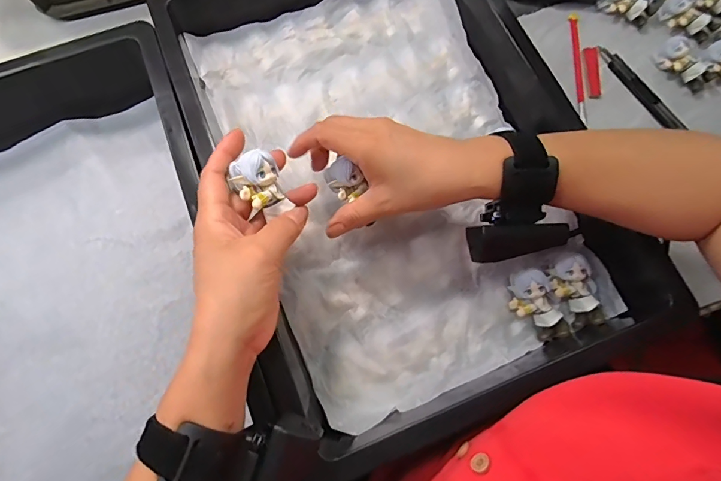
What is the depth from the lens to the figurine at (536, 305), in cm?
37.0
